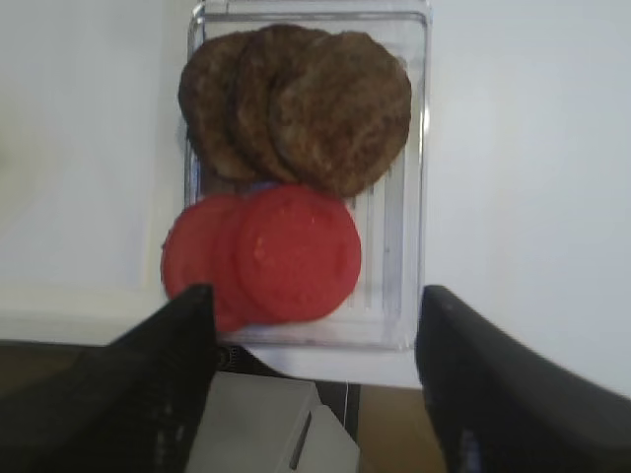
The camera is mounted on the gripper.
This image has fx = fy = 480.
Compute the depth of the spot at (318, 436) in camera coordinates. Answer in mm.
About 303 mm.

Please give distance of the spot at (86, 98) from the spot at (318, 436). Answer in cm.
Around 26.8 cm, point to point.

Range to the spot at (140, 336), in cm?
9.0 cm.

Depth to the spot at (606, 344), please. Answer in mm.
300 mm, roughly.

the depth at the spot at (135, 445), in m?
The spot at (135, 445) sits about 0.074 m away.

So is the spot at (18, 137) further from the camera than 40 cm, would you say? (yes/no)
no

